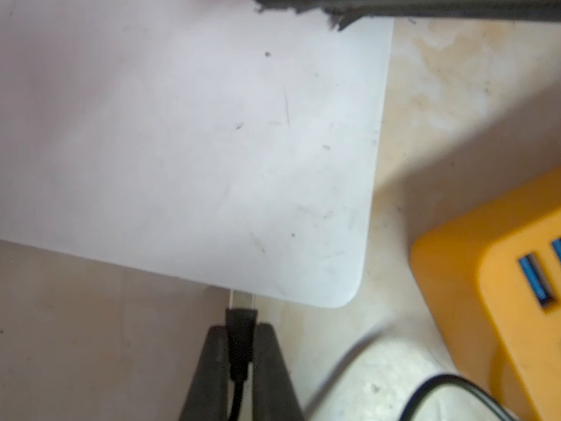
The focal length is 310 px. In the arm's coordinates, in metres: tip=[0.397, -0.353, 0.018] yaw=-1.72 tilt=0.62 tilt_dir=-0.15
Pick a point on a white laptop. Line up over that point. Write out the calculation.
White laptop: pixel (77, 109)
Where the gripper would land: (238, 341)
Error right in the picture: about -0.048 m
Error up in the picture: about 0.067 m
Picture right, in the arm's axes = (cos(yaw), sin(yaw)) = (cos(-1.72), sin(-1.72)) = (-0.149, -0.989)
Picture up, in the arm's axes = (-sin(yaw), cos(yaw)) = (0.989, -0.149)
Move = error right * picture right + error up * picture up = -0.048 * (-0.149, -0.989) + 0.067 * (0.989, -0.149) = (0.073, 0.037) m
Goal = tip + move = (0.397, -0.353) + (0.073, 0.037) = (0.470, -0.316) m
Length of the move = sqrt(0.073^2 + 0.037^2) = 0.082 m
Lined up to begin with (within 0.02 m)? 0.082 >= 0.02, so no
